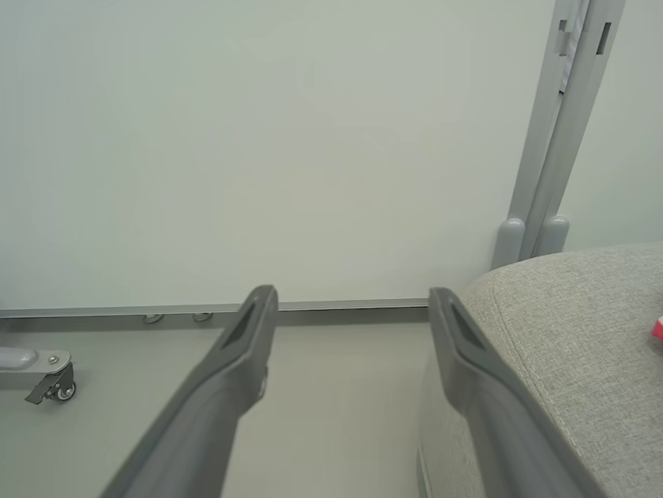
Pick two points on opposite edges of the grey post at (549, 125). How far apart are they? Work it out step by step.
Actual size ≈ 7.9 cm
Endpoints: (529, 120), (584, 134)
Size in pixels = sqrt((584 - 529)^2 + (134 - 120)^2) = 57 px
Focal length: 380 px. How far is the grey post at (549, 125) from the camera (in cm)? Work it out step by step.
Depth = focal length * actual size / size in pixels = 380 * 7.9 / 57 = 52.7 cm
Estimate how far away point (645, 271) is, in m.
0.282
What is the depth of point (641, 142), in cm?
50.8
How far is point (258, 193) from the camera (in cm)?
55.8
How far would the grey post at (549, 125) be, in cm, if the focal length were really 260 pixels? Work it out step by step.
Depth = focal length * actual size / size in pixels = 260 * 7.9 / 57 = 36.0 cm
